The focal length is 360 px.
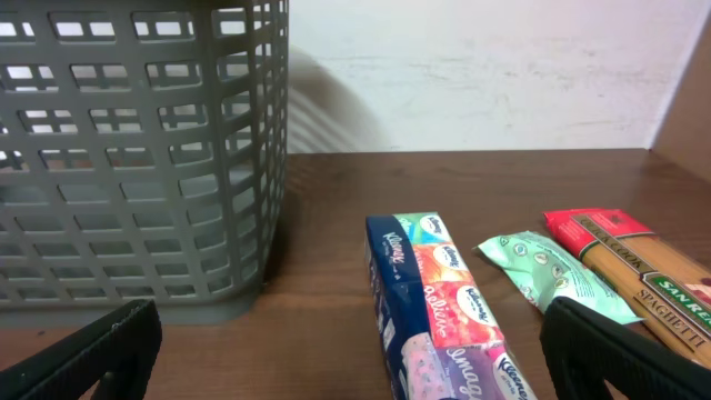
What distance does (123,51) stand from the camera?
0.555 ft

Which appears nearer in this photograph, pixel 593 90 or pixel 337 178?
pixel 337 178

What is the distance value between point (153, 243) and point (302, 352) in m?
0.14

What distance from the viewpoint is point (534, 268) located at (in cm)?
32.3

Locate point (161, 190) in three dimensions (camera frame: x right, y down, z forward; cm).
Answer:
(-11.7, -0.5, 22.1)

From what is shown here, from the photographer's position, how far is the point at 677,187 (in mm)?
511

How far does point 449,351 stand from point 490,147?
19.32 inches

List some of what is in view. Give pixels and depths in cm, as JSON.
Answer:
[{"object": "green packet", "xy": [538, 267], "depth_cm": 32.0}, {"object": "spaghetti packet", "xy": [628, 261], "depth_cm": 32.9}, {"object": "multicoloured tissue pack", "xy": [438, 311], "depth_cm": 24.1}]

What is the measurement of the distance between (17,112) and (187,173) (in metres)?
0.09

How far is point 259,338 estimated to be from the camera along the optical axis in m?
0.29

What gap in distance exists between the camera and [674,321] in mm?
277

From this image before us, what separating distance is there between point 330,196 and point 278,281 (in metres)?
0.17

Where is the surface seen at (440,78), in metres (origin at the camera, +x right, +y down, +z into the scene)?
(0.140, -0.190, 0.570)

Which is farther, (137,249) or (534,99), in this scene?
(534,99)

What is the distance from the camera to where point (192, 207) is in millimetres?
226

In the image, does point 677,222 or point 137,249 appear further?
point 677,222

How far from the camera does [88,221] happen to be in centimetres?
23.5

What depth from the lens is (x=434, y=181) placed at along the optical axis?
53.0 centimetres
